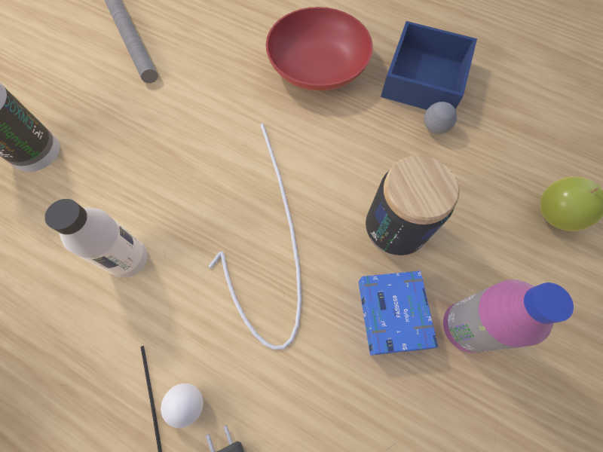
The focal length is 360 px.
> how far away is the box near (396, 313) from the camera in this shot
Reply in plain English.
Somewhere near 40 centimeters.
> how far away is the jar near (411, 204) from the camera in this shot
Reply in plain English.
Somewhere near 36 centimeters.
> how far away is the ball near (182, 405) from the camera in this shot
Reply in plain English.
Somewhere near 35 centimeters.
> how far away is the spot at pixel (590, 174) from the camera in this shot
Reply in plain English.
Somewhere near 50 centimeters.
